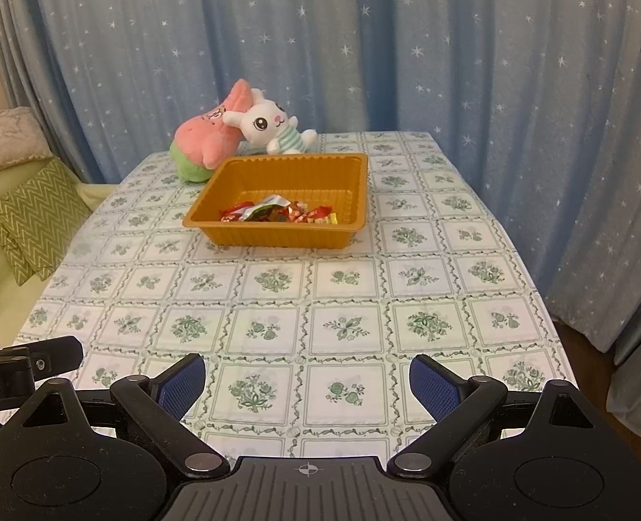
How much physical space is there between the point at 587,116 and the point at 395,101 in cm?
53.3

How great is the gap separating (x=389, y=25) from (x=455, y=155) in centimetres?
40.9

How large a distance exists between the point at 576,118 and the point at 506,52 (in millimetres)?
240

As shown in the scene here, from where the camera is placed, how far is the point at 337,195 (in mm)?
630

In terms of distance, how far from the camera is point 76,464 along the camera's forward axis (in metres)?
0.045

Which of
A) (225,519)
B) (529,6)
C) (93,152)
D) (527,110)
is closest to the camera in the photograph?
(225,519)

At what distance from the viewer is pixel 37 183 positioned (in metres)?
1.047

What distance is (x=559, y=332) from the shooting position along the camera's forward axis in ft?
3.966

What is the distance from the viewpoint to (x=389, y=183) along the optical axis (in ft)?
2.156

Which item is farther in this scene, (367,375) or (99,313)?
(99,313)

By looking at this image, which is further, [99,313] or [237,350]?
[99,313]

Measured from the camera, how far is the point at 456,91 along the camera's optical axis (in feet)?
2.668

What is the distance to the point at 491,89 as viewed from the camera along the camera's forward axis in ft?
2.582

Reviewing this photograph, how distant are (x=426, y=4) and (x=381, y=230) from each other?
1.976 feet

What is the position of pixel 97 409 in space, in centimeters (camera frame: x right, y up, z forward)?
(-5.7, -3.8, 7.3)

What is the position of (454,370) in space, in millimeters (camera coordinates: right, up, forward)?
(145, -117, 354)

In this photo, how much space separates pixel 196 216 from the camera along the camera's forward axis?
1.730ft

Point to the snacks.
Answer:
[279,215]
